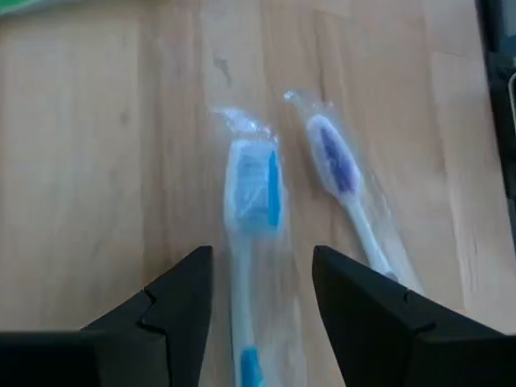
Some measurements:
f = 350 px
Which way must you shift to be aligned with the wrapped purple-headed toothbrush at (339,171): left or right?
For the wrapped purple-headed toothbrush at (339,171), it's right.
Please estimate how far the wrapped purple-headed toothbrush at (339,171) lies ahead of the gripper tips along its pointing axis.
Something like 2.8 cm.
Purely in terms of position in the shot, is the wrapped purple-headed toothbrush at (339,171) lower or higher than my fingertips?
In the shot, the wrapped purple-headed toothbrush at (339,171) appears higher than the fingertips.
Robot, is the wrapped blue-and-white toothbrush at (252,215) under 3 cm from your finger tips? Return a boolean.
true
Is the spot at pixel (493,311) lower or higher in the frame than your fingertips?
In the frame, the spot at pixel (493,311) appears lower than the fingertips.
